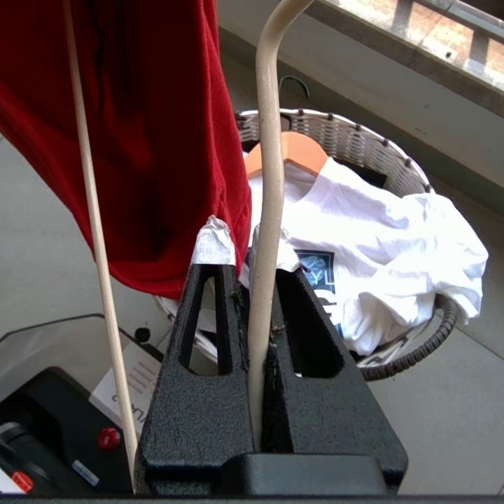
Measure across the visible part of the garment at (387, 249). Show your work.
Physical size: about 21.6 cm
Opposite edges: (337, 163), (428, 319)
Size in the image = sqrt((428 - 337)^2 + (319 - 163)^2) = 181 px
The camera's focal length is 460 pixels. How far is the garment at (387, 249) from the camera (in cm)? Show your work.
Depth = focal length * physical size / size in the image = 460 * 21.6 / 181 = 54.9 cm
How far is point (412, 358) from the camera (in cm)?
43.3
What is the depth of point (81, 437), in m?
0.60
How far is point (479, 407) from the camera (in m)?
0.78
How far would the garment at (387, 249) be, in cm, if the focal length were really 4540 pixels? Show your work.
Depth = focal length * physical size / size in the image = 4540 * 21.6 / 181 = 541.8 cm
